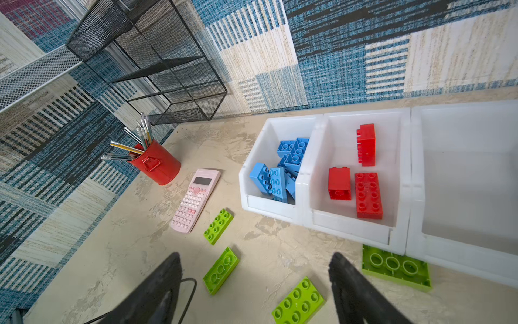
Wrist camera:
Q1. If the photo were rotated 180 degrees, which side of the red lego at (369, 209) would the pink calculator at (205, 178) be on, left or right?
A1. Right.

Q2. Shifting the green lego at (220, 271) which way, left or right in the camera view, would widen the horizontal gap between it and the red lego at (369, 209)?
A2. Left.

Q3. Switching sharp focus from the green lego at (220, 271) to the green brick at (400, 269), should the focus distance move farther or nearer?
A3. Nearer.

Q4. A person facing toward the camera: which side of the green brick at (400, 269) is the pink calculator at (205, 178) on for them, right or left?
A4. Right.

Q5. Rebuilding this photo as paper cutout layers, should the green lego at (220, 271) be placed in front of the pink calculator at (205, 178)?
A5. Yes.

